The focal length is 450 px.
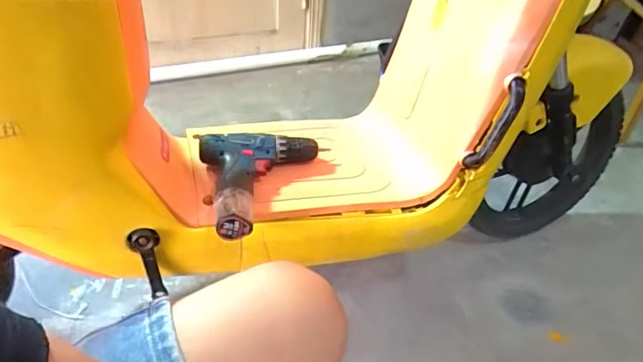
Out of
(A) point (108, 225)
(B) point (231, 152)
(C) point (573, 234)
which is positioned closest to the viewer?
(A) point (108, 225)

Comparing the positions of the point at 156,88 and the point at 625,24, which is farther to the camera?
the point at 625,24

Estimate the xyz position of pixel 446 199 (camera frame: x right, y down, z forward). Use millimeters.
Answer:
(193, 29, 697)

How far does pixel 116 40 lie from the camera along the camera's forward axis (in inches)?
17.08

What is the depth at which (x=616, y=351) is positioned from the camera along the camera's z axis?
856 mm

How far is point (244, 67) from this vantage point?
138.9 centimetres

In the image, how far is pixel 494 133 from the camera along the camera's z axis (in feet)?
2.049

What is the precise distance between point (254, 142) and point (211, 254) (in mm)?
178

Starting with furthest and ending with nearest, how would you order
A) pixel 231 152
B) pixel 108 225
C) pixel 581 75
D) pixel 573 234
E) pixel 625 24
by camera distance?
pixel 625 24 > pixel 573 234 > pixel 581 75 > pixel 231 152 > pixel 108 225

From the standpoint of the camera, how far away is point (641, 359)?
0.848 meters

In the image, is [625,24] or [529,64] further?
[625,24]

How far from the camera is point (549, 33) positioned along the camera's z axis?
58.3cm

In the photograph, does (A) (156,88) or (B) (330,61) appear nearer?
(A) (156,88)

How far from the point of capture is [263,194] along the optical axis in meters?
0.668

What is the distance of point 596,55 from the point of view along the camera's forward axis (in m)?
0.735

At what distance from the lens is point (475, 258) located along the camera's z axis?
962 mm

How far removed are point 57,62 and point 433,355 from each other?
741 mm

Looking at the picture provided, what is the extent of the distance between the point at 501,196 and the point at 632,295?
339mm

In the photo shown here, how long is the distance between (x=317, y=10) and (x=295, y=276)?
51.99 inches

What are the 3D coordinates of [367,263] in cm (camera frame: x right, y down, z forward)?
(9.2, 16.7, 91.4)

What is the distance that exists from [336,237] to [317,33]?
1.124 meters

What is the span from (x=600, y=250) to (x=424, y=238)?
57.0 centimetres

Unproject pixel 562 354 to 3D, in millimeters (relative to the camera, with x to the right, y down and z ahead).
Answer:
(443, 319, 832)
